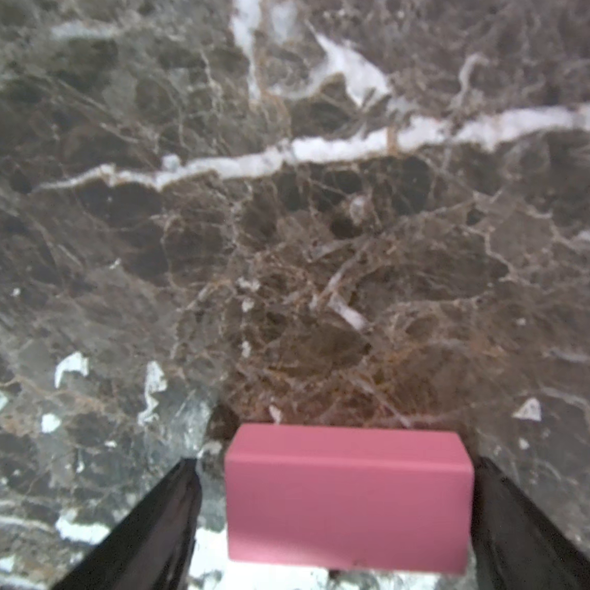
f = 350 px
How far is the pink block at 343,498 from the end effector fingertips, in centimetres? 1.2
